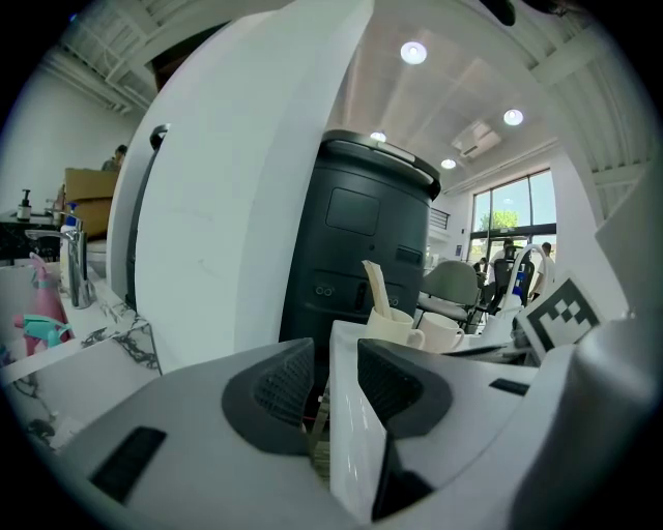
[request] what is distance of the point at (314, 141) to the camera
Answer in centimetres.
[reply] Around 30.8 cm.
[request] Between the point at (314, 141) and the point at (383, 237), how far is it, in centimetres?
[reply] Around 33.0 cm.
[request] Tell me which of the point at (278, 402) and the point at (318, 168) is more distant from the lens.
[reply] The point at (318, 168).
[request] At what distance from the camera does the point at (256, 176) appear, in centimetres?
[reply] Around 14.2 cm.
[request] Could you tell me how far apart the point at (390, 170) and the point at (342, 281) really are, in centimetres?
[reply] Around 39.7 cm.
